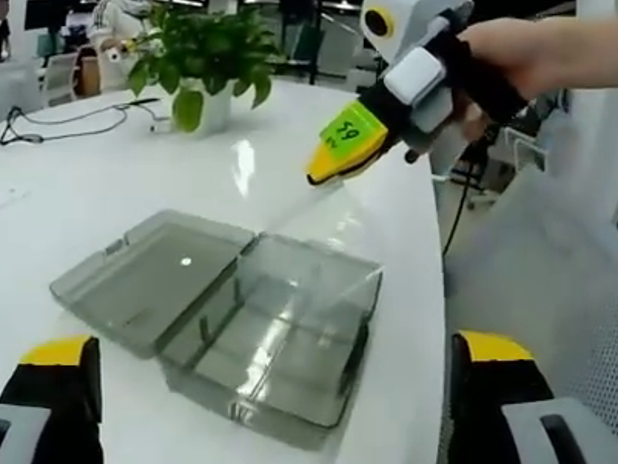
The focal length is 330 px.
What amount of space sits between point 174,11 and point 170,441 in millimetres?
762

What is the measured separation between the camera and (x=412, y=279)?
0.348 metres

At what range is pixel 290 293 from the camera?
0.987ft

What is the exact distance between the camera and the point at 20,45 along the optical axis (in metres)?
2.080

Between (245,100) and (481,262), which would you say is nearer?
(481,262)

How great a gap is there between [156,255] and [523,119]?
136.06 inches

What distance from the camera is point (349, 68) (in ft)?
16.481

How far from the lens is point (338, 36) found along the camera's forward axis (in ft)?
15.789

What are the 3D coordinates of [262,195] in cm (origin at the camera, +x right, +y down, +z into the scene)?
(-6.7, -5.4, 46.6)

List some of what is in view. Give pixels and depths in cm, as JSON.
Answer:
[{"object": "box", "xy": [281, 339], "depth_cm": 25.2}]

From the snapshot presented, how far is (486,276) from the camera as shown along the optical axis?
31.4 centimetres

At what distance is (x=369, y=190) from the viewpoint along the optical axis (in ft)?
1.769

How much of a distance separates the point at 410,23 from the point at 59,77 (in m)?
2.924

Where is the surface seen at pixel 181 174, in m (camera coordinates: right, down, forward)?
(-0.202, -0.089, 0.482)

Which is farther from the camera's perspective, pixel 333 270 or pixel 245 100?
pixel 245 100

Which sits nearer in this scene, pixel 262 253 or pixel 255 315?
pixel 255 315

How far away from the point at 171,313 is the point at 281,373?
9.1cm

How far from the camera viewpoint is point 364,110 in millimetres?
165
